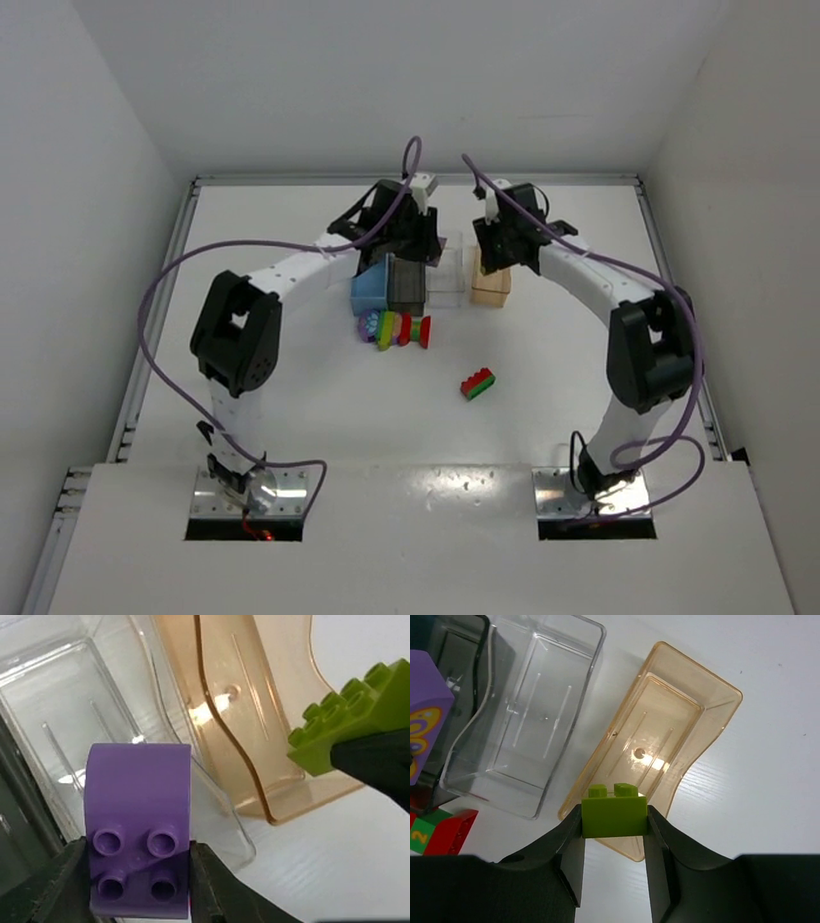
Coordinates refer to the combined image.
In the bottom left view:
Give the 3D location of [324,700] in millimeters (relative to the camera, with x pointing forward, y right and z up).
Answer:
(217, 54, 31)

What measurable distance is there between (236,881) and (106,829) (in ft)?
0.14

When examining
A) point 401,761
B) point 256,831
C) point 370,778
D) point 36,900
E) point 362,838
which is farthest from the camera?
point 362,838

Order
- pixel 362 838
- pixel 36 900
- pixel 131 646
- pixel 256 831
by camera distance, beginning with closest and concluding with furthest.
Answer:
pixel 36 900 → pixel 131 646 → pixel 256 831 → pixel 362 838

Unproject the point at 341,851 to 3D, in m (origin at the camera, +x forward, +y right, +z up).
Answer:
(0.344, 0.099, -0.061)

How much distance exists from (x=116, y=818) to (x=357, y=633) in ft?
0.97

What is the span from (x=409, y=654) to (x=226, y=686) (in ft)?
0.54

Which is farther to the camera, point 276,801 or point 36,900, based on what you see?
point 276,801

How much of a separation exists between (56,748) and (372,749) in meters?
0.18

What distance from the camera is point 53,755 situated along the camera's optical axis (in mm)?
268

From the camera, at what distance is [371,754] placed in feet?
0.59

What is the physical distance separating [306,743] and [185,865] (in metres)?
0.10

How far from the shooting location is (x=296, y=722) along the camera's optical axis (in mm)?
334

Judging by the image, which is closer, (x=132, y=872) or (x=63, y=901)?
(x=63, y=901)

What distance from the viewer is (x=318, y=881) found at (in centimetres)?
33.4

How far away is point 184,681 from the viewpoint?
30.5 cm

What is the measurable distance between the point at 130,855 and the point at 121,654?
0.18 m

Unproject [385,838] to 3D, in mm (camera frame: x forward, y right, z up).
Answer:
(361, 137, -54)

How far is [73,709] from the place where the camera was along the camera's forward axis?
10.81 inches

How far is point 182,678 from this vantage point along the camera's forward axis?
305 millimetres

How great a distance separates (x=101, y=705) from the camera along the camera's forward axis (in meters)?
0.28

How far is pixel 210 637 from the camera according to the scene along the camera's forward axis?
31.5cm

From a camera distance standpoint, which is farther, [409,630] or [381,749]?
[409,630]
